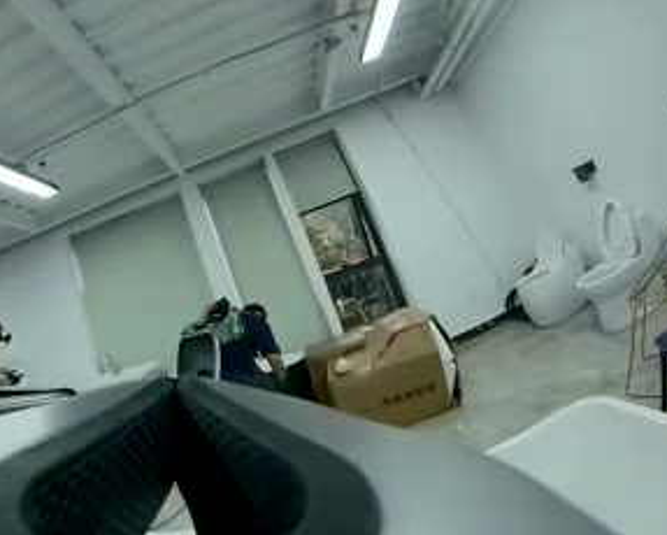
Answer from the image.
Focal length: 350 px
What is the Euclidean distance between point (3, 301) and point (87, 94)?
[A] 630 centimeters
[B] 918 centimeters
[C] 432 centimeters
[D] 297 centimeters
D
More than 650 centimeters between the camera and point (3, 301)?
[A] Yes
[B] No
B
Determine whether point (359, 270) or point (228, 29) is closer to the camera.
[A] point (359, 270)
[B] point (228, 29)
B
